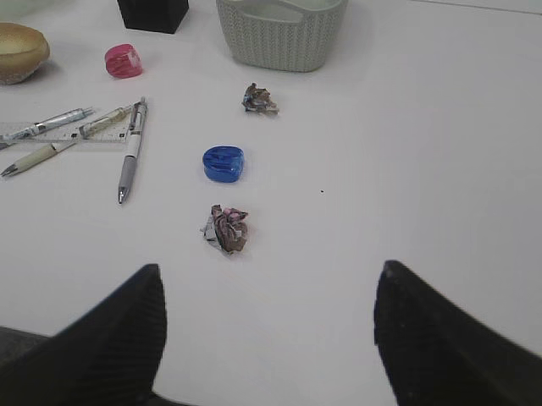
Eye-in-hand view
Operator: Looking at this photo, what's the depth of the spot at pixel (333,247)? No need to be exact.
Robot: 38 centimeters
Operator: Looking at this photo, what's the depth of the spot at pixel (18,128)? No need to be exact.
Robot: 46 centimeters
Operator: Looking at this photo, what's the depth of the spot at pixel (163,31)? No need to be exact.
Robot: 58 centimeters
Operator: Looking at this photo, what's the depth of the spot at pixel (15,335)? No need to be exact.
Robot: 34 centimeters
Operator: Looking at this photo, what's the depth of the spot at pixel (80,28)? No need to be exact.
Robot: 58 centimeters
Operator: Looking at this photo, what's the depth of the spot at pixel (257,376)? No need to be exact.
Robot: 31 centimeters
